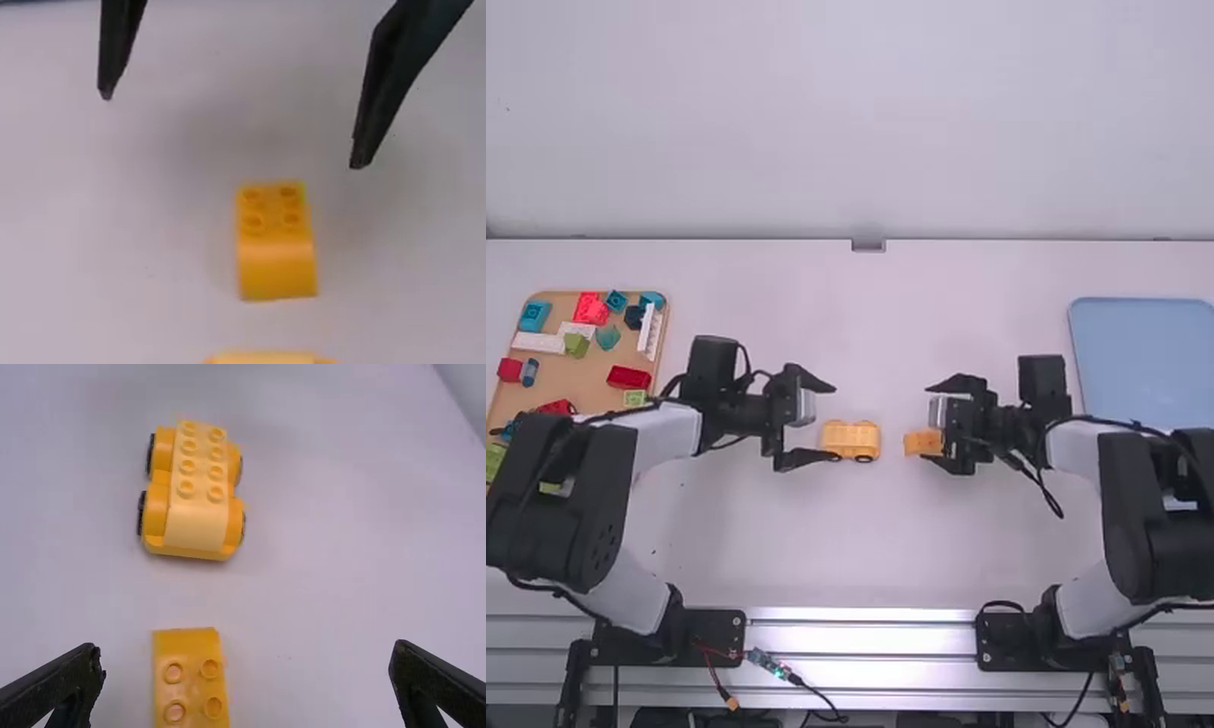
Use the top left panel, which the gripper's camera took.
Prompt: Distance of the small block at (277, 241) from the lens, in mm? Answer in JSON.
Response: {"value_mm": 234}

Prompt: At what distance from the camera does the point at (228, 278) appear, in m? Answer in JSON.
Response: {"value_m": 0.251}

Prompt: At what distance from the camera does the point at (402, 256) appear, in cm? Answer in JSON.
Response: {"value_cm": 25.0}

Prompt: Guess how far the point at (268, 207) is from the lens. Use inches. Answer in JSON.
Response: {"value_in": 9.8}

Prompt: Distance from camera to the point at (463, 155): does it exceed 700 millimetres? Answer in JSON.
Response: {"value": false}

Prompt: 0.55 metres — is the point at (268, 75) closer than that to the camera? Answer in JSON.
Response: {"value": true}

